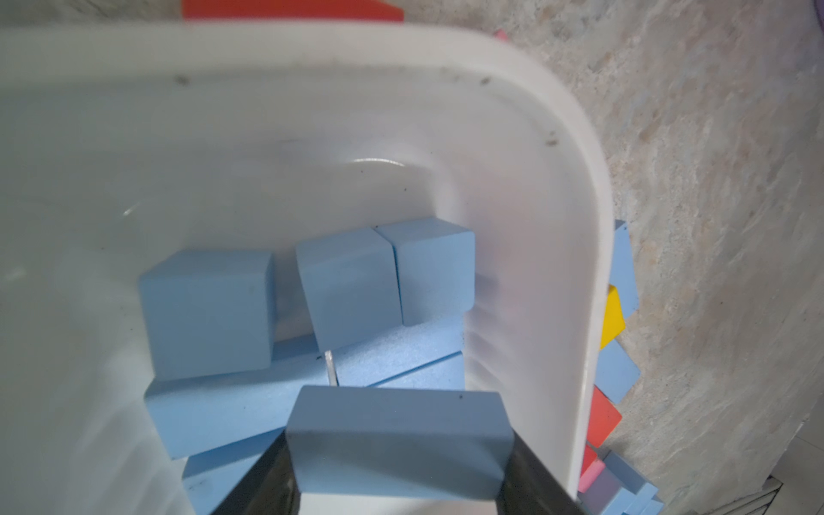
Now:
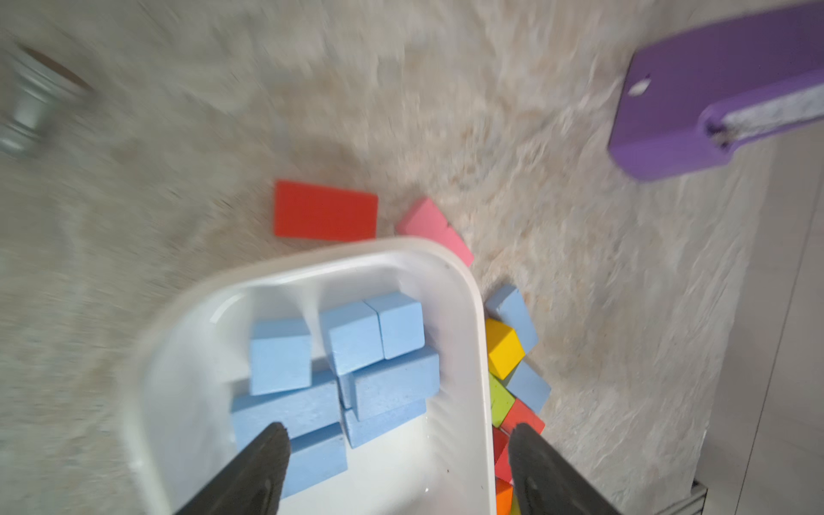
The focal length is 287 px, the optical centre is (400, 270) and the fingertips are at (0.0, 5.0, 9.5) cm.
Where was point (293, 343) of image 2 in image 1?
[238, 288]
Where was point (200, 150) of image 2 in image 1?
out of view
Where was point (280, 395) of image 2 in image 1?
[207, 380]
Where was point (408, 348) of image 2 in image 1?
[445, 310]
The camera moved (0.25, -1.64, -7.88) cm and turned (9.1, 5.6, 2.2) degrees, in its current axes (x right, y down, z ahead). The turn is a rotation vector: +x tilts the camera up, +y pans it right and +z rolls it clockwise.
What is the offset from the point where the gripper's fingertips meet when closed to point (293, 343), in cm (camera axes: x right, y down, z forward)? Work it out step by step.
Same point in image 1: (238, 288)
Lens distortion: small
Without the rotation = (238, 288) rotated by (-9.1, -5.6, -2.2) degrees = (196, 345)
Disparity in x = 196 - 293 = -97 px
Pixels from centre = 196 - 400 = -204 px
Depth = (focal length · move right - pixels from centre · move ahead) / disparity = (287 · 0.25 - (-204) · (-7.88)) / (-97) = (71.75 - 1607.52) / (-97) = -1535.77 / (-97) = 15.8 cm
Right of the camera ≈ -5.9 cm
Down from the camera ≈ 3.7 cm
Offset = (right, down, depth) - fingertips = (-5.9, 3.7, 15.8) - (0.0, 5.0, 9.5) = (-5.9, -1.3, 6.3) cm
If I closed now, would that point be between the fingertips? no
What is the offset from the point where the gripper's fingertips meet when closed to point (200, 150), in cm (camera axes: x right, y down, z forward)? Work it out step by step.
Same point in image 1: out of view, so can't triangulate
Estimated depth ≈ 14.6 cm
Right of the camera ≈ -10.2 cm
Down from the camera ≈ -5.7 cm
Offset = (right, down, depth) - fingertips = (-10.2, -5.7, 14.6) - (0.0, 5.0, 9.5) = (-10.2, -10.7, 5.1) cm
If I closed now, would that point be between the fingertips? no
